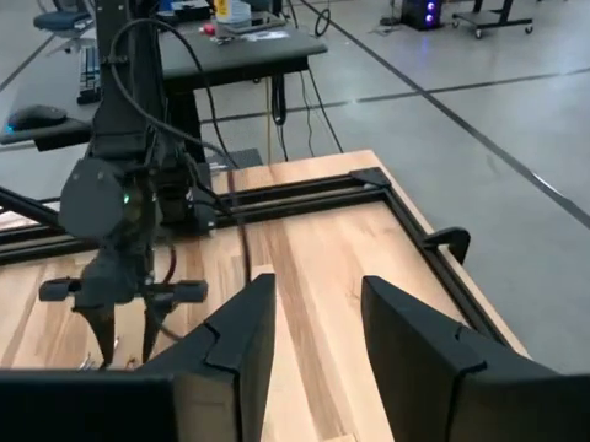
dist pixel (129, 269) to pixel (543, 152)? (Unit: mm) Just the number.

2742

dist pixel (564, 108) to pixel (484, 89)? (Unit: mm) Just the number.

582

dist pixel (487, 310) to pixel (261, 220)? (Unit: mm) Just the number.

374

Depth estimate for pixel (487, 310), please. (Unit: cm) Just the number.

52.6

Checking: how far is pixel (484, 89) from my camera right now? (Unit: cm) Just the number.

324.3

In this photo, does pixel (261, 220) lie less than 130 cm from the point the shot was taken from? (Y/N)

Y.

